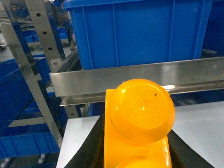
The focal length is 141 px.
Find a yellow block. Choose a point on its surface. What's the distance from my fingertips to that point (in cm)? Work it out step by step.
Where the fingertips would meet: at (127, 118), depth: about 10.0 cm
Yellow block: at (140, 115), depth: about 6.2 cm
Forward = object depth - fingertip depth = 6.2 - 10.0 = -3.8 cm
Right of the fingertips: about 0.2 cm
Down from the fingertips: about -1.0 cm
Distance = sqrt(forward^2 + right^2 + down^2) = sqrt((-3.8)^2 + 0.2^2 + (-1.0)^2) = 3.9 cm
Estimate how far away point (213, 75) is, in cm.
38.5
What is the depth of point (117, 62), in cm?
36.2
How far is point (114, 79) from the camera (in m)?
0.373
